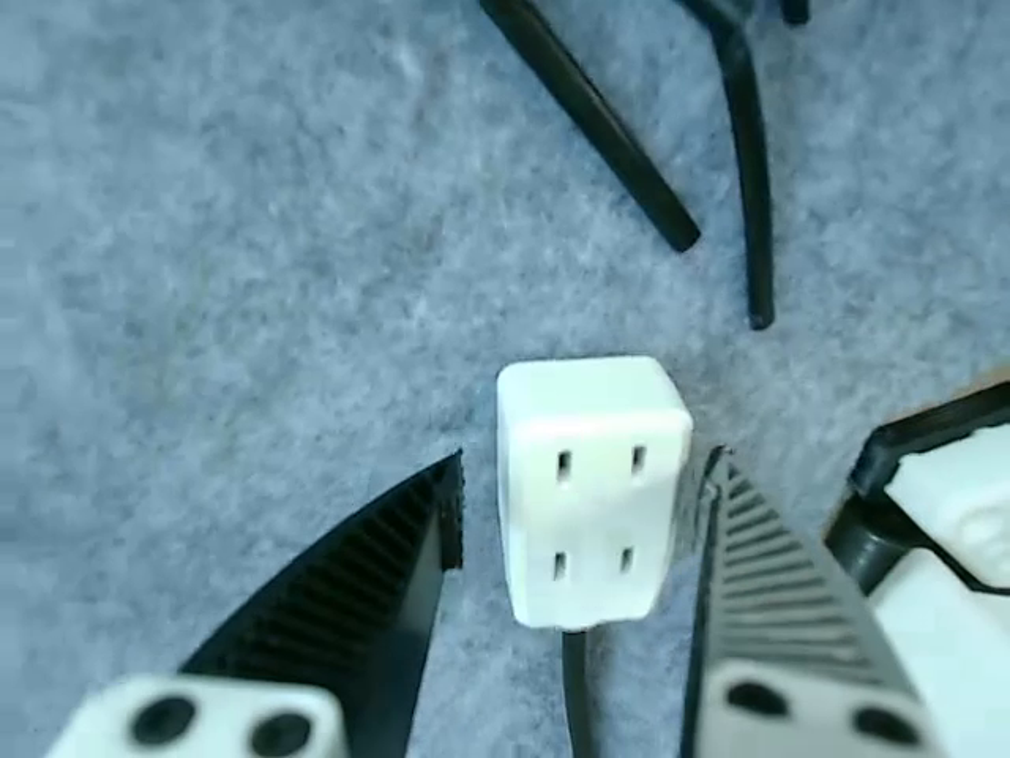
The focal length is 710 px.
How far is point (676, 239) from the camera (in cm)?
11.3
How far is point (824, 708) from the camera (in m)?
0.072
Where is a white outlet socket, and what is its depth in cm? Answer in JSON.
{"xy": [587, 514], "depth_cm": 11.8}
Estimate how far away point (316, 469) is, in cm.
12.9
